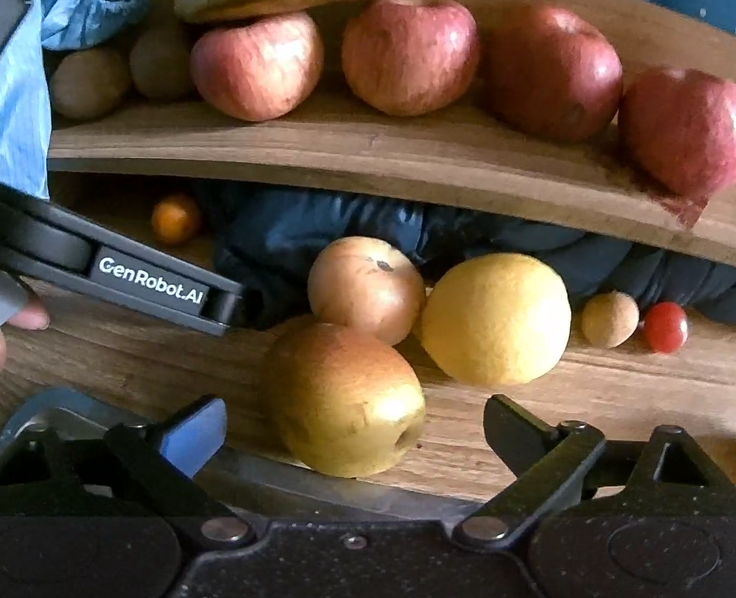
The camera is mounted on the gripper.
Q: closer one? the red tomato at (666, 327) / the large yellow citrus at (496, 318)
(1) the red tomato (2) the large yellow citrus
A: 2
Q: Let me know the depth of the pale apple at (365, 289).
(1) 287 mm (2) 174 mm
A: 2
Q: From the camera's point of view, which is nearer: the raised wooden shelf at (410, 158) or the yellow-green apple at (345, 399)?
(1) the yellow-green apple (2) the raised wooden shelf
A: 1
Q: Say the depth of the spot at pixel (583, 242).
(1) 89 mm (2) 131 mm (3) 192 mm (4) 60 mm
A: 3
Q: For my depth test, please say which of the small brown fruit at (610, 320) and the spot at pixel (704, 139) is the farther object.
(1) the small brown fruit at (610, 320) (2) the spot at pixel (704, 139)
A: 1
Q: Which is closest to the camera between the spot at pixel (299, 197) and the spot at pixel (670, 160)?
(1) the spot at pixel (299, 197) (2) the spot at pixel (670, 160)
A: 2
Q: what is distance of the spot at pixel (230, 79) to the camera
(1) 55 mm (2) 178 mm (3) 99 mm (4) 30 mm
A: 2
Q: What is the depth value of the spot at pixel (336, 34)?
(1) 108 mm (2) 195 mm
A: 2
